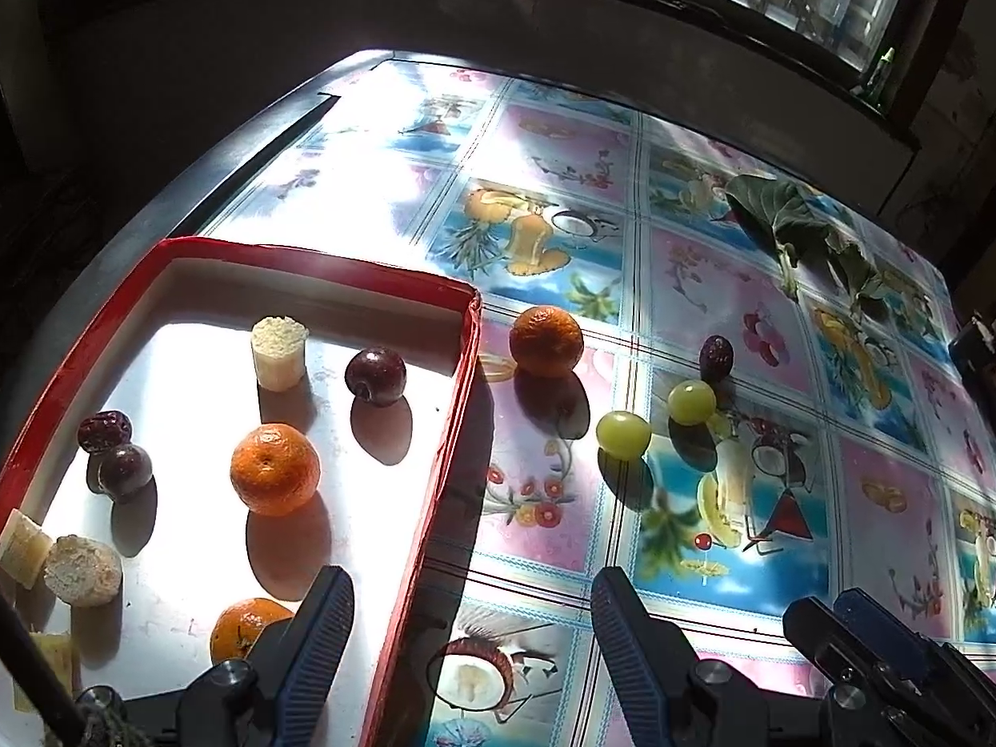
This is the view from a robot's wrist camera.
Between the orange located at (275, 467) and the dark plum located at (378, 370), the object deeper in the scene is the dark plum.
To fit around the dark plum located at (378, 370), the fingers should spread 27 mm.
The distance from the camera to the green grape located at (622, 431) comes out to 220 mm.
The orange located at (275, 467) and the green grape located at (622, 431) are 150 mm apart.
